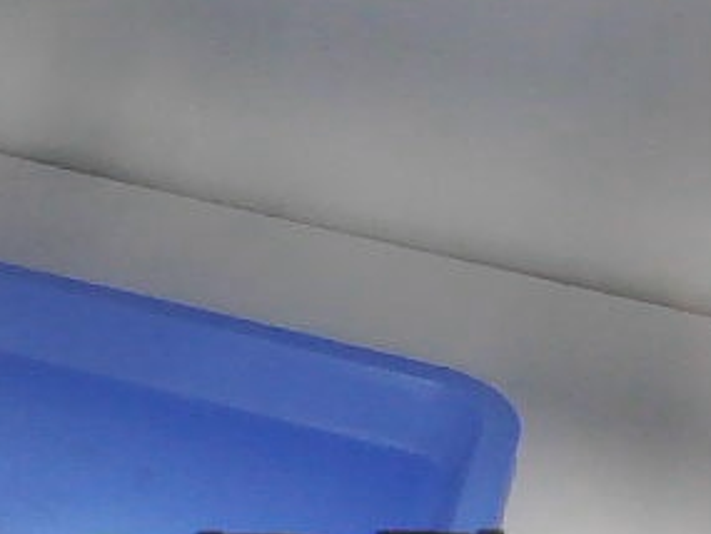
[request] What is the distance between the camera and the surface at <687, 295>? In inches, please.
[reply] About 26 in.
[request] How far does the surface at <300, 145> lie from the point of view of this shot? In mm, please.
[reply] About 687 mm.
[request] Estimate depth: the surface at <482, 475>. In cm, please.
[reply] About 44 cm.
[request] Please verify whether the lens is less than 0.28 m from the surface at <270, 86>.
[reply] Nope.
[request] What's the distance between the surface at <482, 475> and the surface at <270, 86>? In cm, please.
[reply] About 31 cm.
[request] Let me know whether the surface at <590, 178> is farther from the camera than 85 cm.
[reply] Nope.
